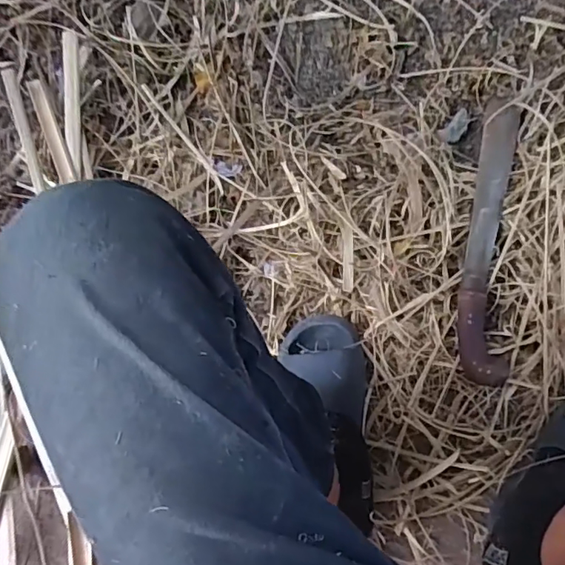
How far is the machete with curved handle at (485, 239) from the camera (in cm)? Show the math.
Endpoints: (494, 99), (481, 385)
Physical span ≈ 38.2 cm
Span in pixels = √((494 − 481)² + (385 − 99)²) = 286 px
Focal length ≈ 540 px
Depth = focal length × physical span ÷ span in pixels = 540 × 38.2 ÷ 286 = 72.1 cm
